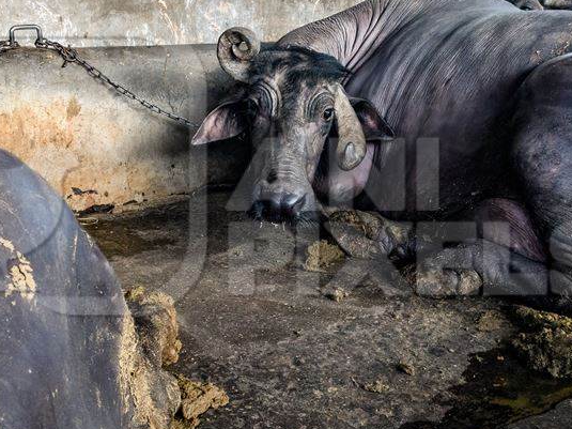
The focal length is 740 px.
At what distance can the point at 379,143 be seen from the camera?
3972 millimetres

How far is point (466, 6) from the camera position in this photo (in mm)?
4249

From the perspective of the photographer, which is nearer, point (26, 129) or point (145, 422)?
point (145, 422)

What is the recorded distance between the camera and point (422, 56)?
393cm

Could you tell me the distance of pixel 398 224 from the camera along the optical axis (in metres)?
3.56

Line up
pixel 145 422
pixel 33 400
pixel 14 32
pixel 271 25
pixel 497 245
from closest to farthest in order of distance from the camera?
pixel 33 400
pixel 145 422
pixel 497 245
pixel 14 32
pixel 271 25

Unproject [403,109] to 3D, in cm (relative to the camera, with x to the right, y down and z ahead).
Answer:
(62, -55, 388)

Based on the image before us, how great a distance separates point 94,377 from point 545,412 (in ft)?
4.39

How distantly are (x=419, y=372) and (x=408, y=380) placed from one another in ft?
0.22

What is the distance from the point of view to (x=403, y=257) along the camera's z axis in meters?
3.39

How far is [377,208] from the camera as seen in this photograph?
12.8 ft

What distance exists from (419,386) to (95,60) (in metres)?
2.66

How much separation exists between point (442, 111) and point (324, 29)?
1028mm

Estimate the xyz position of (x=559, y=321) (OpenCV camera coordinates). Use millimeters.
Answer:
(941, 364, 2632)

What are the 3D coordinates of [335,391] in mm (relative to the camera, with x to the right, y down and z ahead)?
(140, 507, 2192)

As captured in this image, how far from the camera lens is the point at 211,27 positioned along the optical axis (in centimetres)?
459

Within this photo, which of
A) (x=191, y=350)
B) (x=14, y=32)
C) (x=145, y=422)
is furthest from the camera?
(x=14, y=32)

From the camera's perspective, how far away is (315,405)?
211 cm

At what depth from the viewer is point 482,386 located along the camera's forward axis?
2282 millimetres

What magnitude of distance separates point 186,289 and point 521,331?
127 centimetres

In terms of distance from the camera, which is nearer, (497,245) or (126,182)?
(497,245)

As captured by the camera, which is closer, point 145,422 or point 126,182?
point 145,422

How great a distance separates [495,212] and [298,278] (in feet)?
2.82
